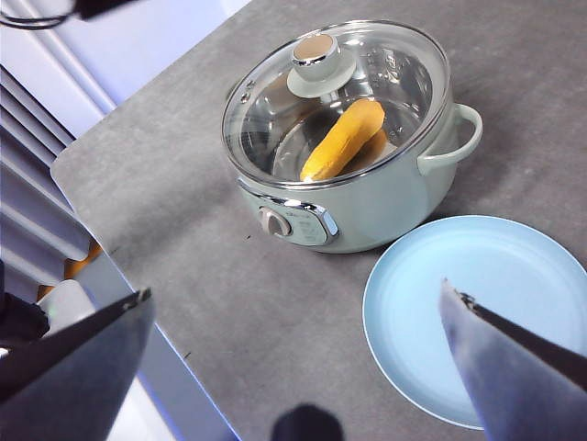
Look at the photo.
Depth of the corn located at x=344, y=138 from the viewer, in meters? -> approximately 0.462 m
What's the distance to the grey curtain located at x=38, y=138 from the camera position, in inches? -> approximately 55.2 in
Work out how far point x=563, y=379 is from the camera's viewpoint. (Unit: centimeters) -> approximately 8.2 cm
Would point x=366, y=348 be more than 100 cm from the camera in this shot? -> no
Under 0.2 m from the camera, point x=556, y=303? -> no
